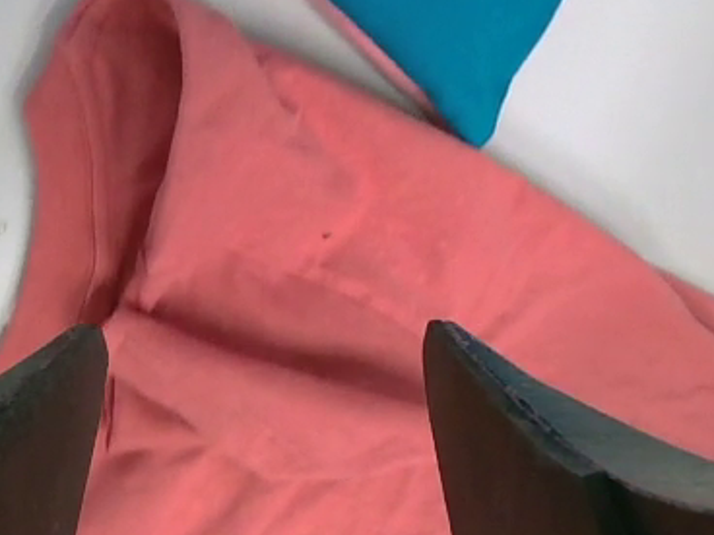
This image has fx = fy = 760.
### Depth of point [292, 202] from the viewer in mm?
283 mm.

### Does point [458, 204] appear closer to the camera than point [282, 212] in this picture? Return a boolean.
False

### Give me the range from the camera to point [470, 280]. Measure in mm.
352 mm.

